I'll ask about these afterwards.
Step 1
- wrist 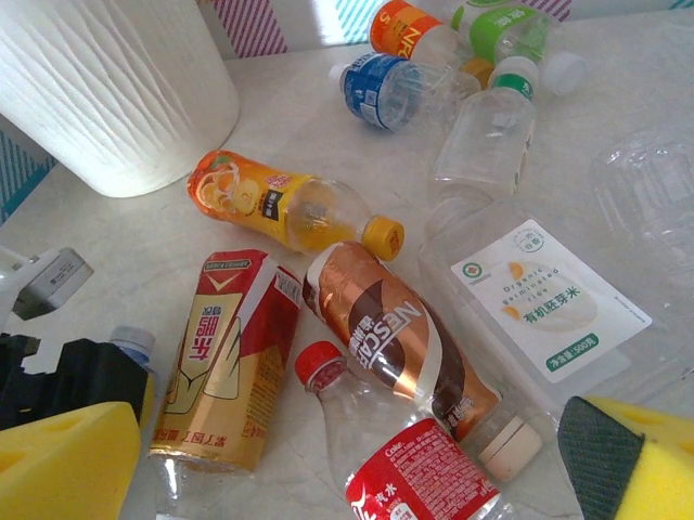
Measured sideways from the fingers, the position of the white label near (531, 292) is 10.3 centimetres right.
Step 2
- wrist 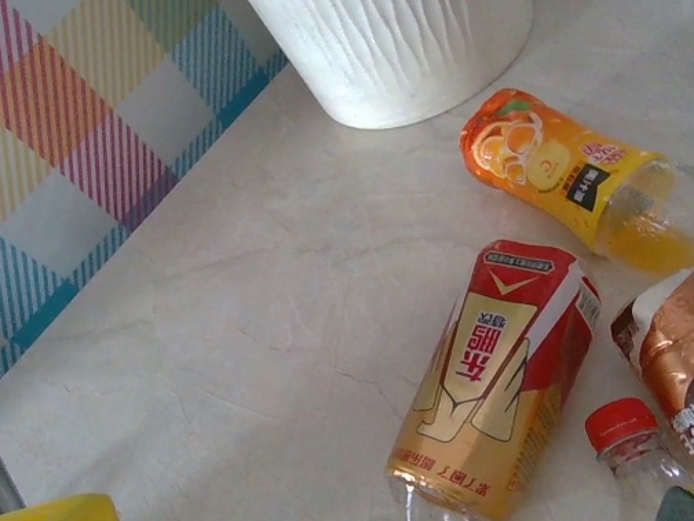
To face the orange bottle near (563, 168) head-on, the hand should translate 10.4 centimetres right and 1.1 centimetres up.
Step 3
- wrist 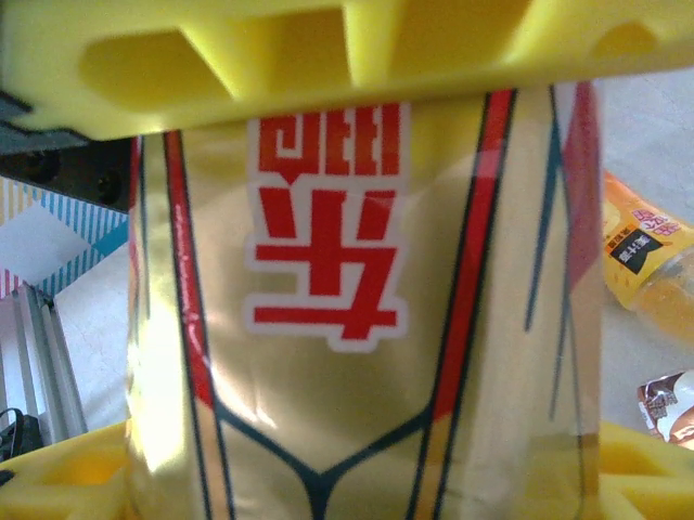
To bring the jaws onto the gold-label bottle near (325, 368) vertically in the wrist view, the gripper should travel 3.6 centimetres up.
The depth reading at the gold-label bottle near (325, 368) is 5.5 centimetres.
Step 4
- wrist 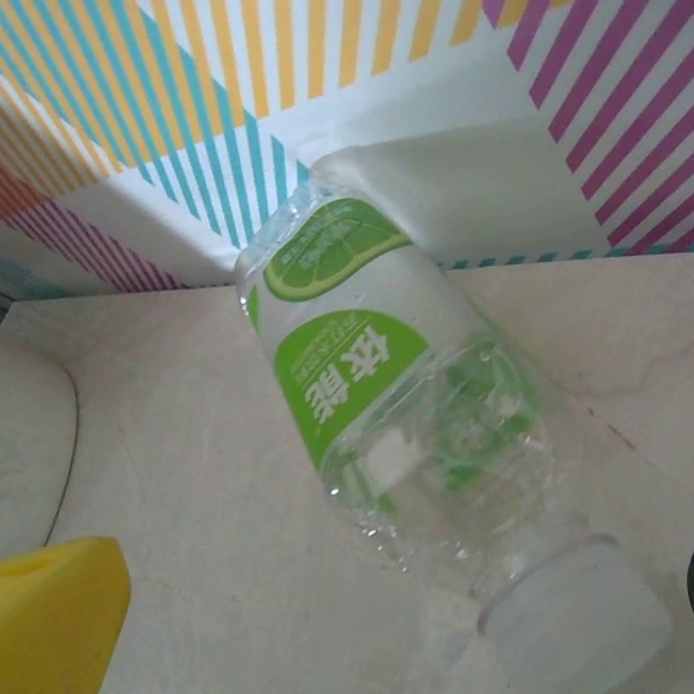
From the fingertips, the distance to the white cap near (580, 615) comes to 3.2 centimetres.
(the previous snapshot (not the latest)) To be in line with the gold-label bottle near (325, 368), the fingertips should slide 0.3 centimetres left.
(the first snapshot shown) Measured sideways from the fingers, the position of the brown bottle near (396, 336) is 2.8 centimetres right.
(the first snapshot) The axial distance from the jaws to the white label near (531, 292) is 13.5 centimetres.
